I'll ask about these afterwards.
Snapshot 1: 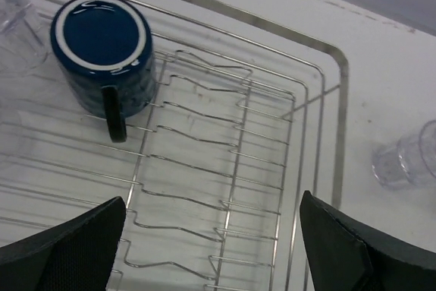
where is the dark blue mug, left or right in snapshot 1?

left

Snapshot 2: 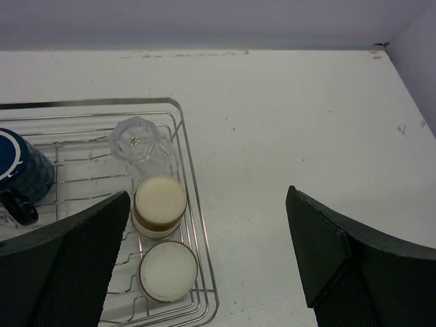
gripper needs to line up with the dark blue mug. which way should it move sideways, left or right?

left

